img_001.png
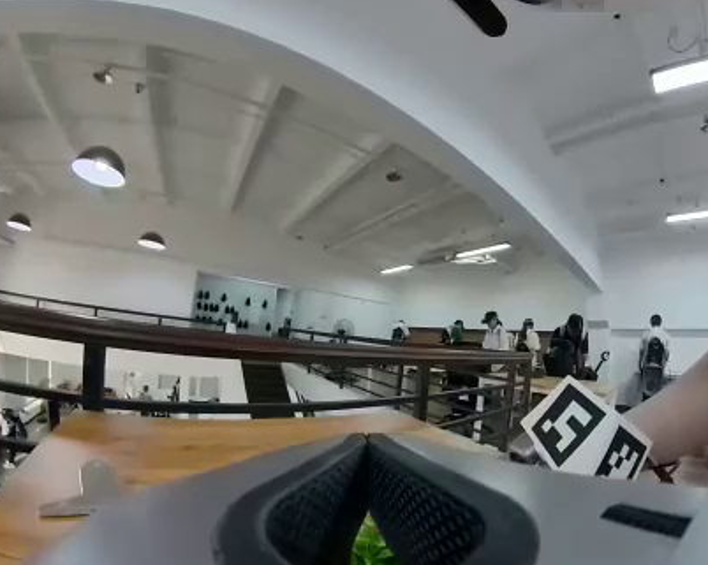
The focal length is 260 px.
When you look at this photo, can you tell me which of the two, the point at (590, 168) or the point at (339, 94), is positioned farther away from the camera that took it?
point at (590, 168)
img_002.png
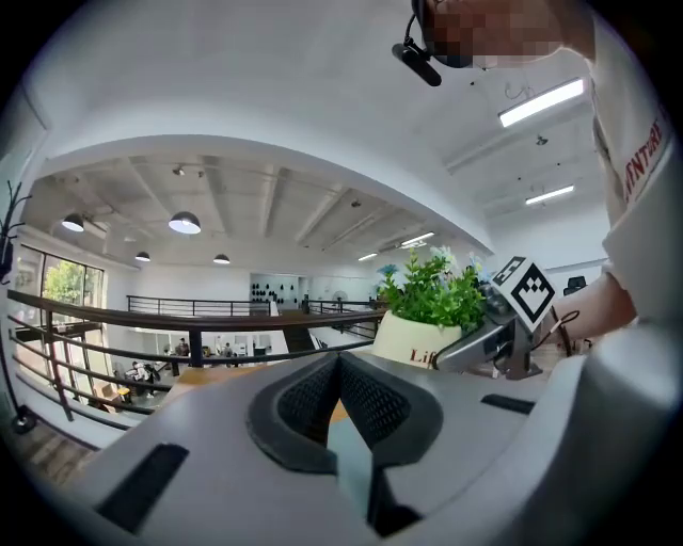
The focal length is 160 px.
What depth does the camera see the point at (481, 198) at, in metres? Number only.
3.20
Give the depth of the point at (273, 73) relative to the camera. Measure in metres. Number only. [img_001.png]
1.05
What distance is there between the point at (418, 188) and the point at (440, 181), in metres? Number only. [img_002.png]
0.95
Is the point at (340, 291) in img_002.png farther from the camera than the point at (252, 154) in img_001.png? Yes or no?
Yes
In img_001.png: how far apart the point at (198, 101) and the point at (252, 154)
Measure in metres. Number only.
1.22
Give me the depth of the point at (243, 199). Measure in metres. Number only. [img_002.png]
3.76
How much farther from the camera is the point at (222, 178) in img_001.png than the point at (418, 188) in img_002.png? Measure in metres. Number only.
2.89
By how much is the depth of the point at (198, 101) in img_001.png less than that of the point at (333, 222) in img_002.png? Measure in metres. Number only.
2.11
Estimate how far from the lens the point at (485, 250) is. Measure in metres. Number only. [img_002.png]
3.37
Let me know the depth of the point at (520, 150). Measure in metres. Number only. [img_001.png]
2.10
